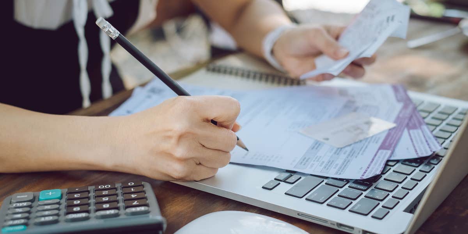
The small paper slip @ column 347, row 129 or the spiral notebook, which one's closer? the small paper slip
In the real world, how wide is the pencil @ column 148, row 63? 6 millimetres
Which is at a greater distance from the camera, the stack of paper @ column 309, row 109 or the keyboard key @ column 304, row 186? the stack of paper
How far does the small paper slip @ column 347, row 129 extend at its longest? 86 millimetres
